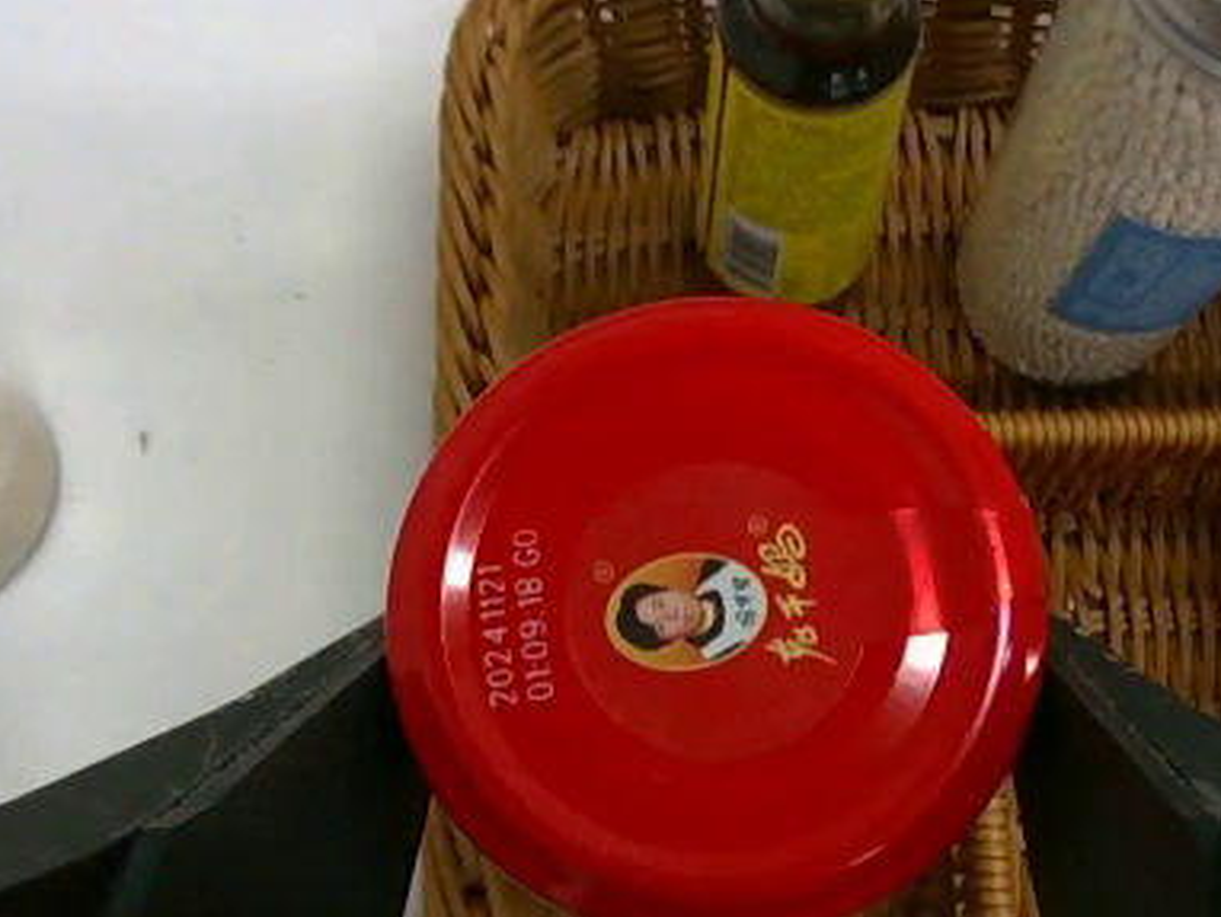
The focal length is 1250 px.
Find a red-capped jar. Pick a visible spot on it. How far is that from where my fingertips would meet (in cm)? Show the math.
Where the fingertips would meet: at (723, 639), depth ≈ 14.9 cm
Red-capped jar: at (717, 586), depth ≈ 12.5 cm
Forward = object depth − fingertip depth = 12.5 − 14.9 = -2.4 cm
Right of the fingertips ≈ 0.0 cm
Down from the fingertips ≈ -0.8 cm
Distance = √(forward² + right² + down²) = √((-2.4)² + 0.0² + (-0.8)²) = 2.5 cm
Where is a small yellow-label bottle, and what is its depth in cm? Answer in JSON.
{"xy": [819, 20], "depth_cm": 20.6}
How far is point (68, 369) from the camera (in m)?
0.31
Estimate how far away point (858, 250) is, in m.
0.29
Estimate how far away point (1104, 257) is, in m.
0.24
